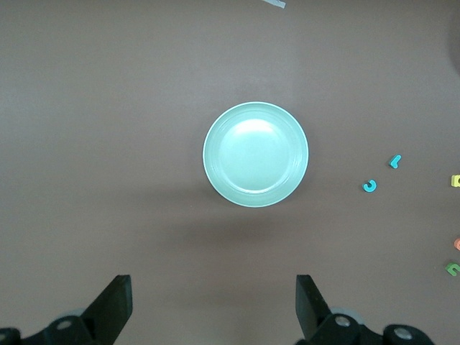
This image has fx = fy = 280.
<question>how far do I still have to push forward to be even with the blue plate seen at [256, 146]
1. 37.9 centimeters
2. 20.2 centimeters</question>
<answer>1</answer>
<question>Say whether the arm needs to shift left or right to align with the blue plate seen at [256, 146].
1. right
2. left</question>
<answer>1</answer>
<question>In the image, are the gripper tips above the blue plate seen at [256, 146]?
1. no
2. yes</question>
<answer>1</answer>
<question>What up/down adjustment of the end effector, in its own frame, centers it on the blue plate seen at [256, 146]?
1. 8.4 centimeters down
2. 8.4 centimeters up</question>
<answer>2</answer>
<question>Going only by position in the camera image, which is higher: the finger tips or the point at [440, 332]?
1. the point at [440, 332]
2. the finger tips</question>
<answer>2</answer>
